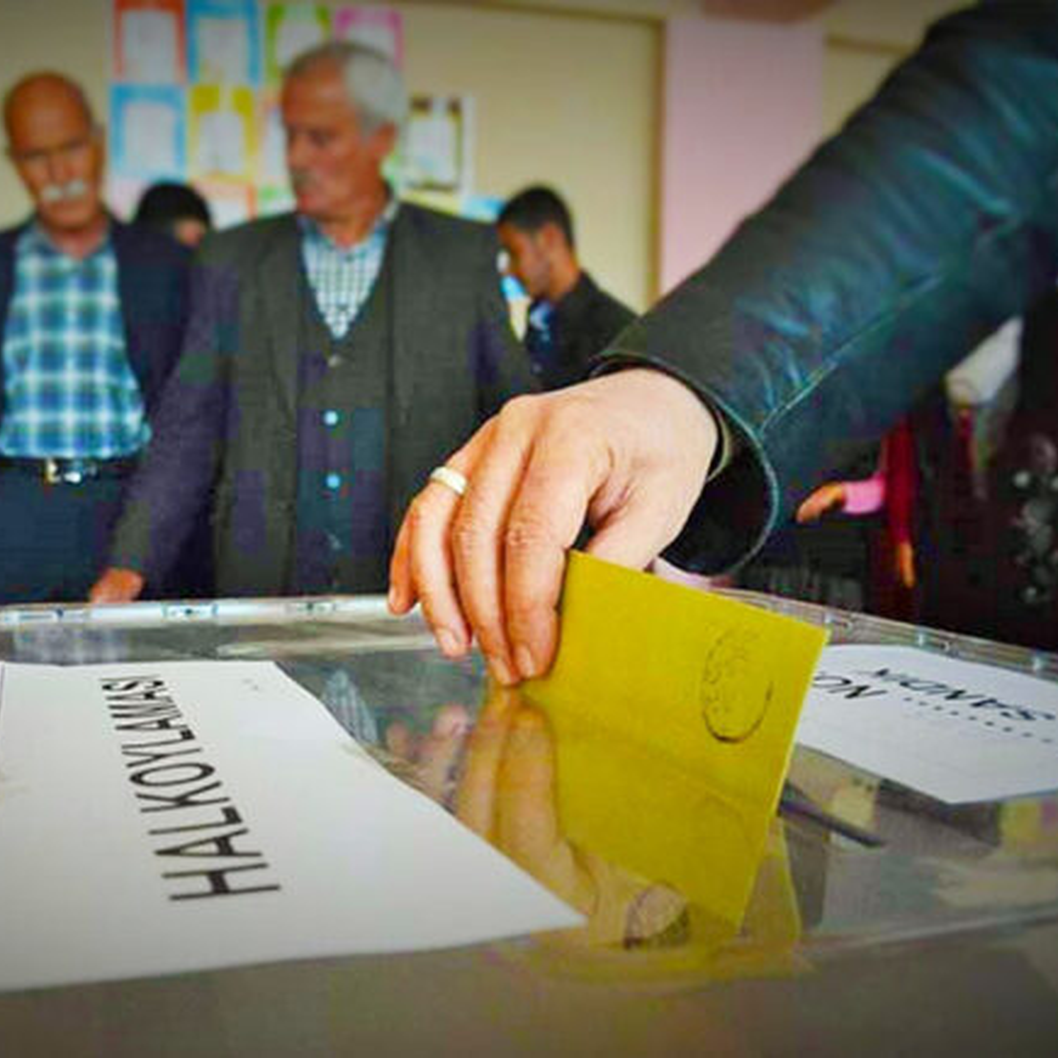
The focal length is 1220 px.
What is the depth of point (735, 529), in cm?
93.7
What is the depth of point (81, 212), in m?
2.107
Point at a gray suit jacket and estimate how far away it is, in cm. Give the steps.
Position in the image: (261, 390)
Opposite edges: (110, 560), (494, 249)
Span in the image = sqrt((494 - 110)**2 + (560 - 249)**2) = 494 px
Actual span ~ 71.1 cm
Distance from the camera = focal length * actual span / span in the image = 1220 * 71.1 / 494 = 175.6 cm
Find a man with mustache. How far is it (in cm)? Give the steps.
Position in the image: (319, 363)
Opposite edges: (237, 592), (397, 71)
Span in the image = sqrt((397 - 237)**2 + (592 - 71)**2) = 545 px
Actual span ~ 77.8 cm
Distance from the camera = focal length * actual span / span in the image = 1220 * 77.8 / 545 = 174.2 cm
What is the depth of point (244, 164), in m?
2.231
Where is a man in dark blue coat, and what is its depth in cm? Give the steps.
Position in the image: (49, 361)
Opposite edges: (25, 599), (79, 88)
Span in the image = sqrt((79 - 25)**2 + (599 - 88)**2) = 514 px
Actual span ~ 81.2 cm
Distance from the camera = focal length * actual span / span in the image = 1220 * 81.2 / 514 = 192.7 cm
